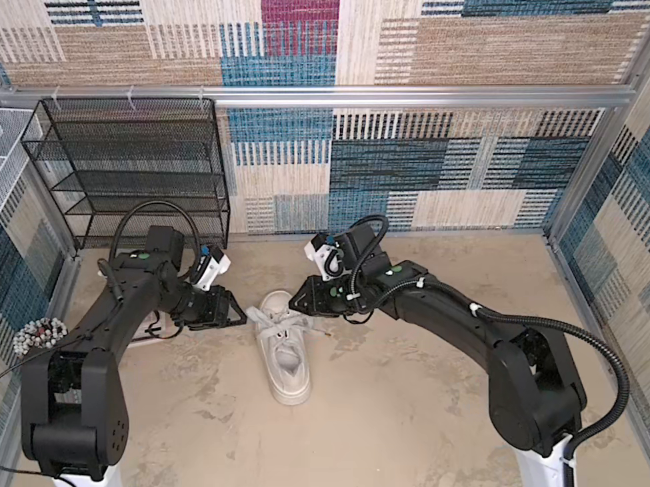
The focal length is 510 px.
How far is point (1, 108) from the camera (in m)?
0.94
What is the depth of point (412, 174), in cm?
114.2
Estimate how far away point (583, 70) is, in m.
0.95
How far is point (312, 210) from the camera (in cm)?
121.3
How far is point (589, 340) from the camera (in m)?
0.50
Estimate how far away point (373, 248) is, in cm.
77.3
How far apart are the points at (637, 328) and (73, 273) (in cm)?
121.8
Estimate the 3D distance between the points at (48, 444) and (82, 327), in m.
0.13
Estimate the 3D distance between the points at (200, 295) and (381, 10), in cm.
56.8
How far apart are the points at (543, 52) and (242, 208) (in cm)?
68.3
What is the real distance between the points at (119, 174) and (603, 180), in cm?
104.3
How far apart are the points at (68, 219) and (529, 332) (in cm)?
103.9
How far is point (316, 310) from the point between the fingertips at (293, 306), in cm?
11.3
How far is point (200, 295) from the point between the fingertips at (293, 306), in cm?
19.0
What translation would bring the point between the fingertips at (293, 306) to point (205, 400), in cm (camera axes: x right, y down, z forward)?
-16.7, 18.2, 2.4
